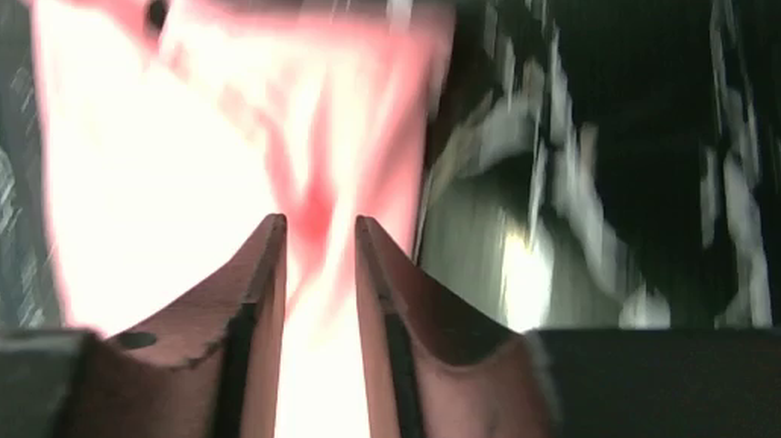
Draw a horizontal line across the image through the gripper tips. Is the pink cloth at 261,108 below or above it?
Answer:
above
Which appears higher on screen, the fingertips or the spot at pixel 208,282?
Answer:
the fingertips
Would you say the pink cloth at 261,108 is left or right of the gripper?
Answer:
left
